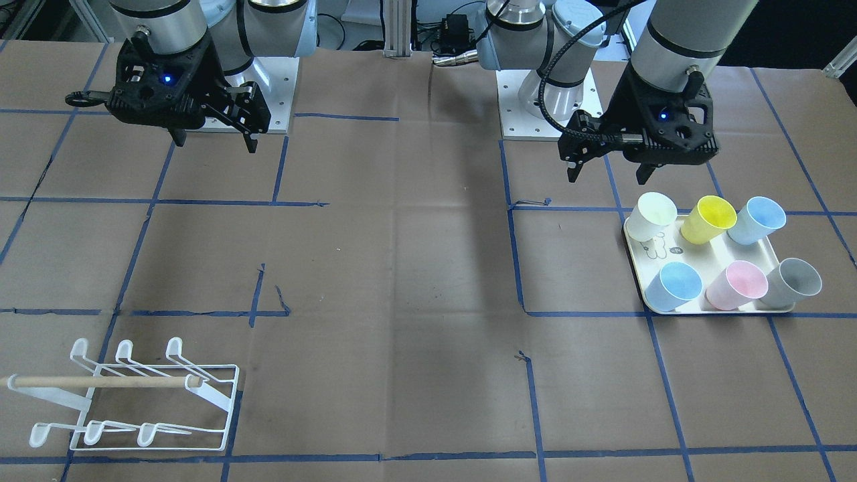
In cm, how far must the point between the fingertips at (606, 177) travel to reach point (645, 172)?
4.7
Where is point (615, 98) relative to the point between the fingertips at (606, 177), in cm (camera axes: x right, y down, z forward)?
-3.1, -6.9, -10.9
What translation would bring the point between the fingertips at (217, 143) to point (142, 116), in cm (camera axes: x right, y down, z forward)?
0.8, 1.2, -17.3
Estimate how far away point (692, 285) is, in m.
0.839
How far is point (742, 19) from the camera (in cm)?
38.8
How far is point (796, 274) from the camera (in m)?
0.875
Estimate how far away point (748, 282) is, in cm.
86.4
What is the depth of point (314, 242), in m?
0.928
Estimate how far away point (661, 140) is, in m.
0.436
